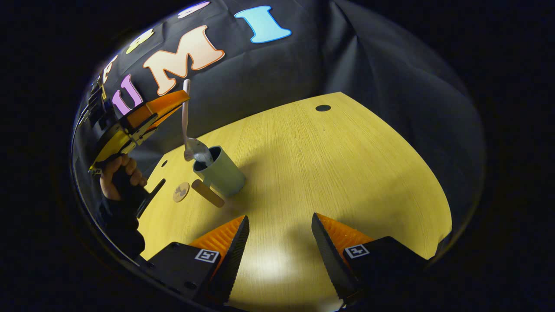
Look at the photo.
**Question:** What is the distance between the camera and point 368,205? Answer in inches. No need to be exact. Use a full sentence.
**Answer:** Measured from the camera, point 368,205 is 7 inches away.

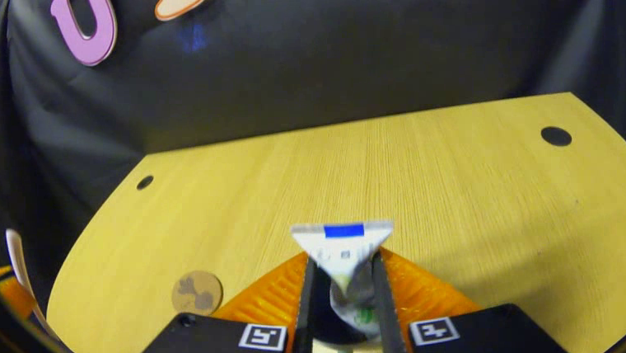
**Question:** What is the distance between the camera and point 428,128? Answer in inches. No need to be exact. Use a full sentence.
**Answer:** Measured from the camera, point 428,128 is 16 inches away.

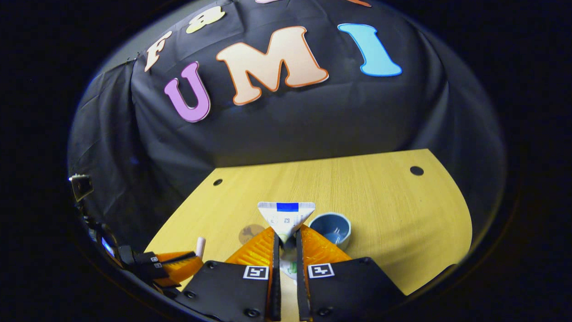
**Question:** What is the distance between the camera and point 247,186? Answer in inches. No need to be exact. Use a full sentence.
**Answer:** Measured from the camera, point 247,186 is 22 inches away.

